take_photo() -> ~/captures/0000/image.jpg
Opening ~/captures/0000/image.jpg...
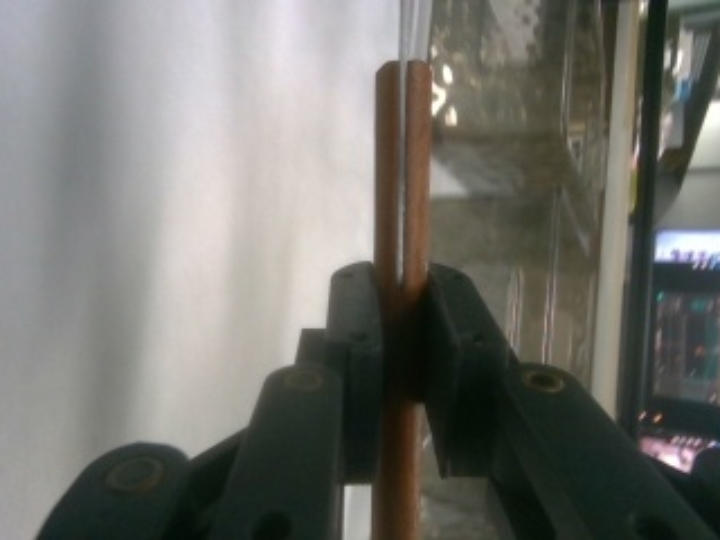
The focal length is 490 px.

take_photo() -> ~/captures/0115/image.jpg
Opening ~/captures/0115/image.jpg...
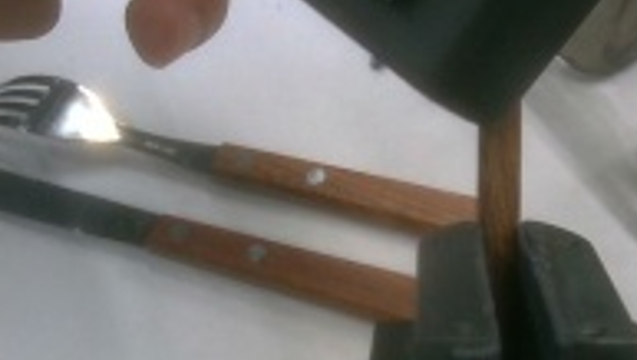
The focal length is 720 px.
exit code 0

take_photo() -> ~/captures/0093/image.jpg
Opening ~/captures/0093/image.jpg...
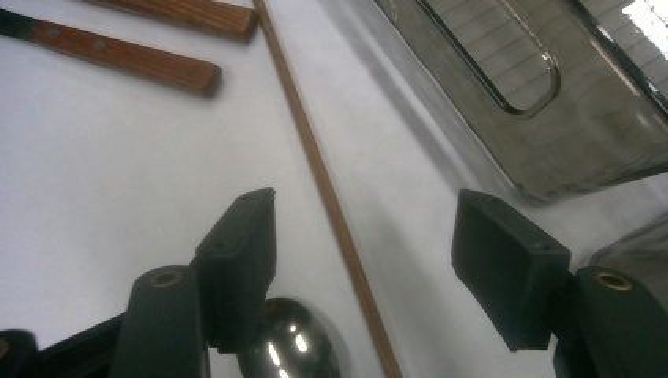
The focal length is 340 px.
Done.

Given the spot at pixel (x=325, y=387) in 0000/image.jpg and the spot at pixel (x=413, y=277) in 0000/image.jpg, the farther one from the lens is the spot at pixel (x=413, y=277) in 0000/image.jpg.
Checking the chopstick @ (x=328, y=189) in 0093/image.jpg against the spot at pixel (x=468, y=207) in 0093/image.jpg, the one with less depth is the spot at pixel (x=468, y=207) in 0093/image.jpg.
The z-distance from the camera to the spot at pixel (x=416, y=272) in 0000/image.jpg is 94 mm.
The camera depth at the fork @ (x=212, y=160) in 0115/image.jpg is 249 mm.
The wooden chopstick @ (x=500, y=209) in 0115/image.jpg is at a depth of 85 mm.
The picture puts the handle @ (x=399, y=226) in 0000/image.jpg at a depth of 93 mm.
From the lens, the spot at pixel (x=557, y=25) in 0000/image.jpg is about 236 mm away.
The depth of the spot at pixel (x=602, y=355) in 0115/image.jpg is 66 mm.
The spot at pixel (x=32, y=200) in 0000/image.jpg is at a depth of 97 mm.
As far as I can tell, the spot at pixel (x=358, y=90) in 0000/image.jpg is 209 mm from the camera.
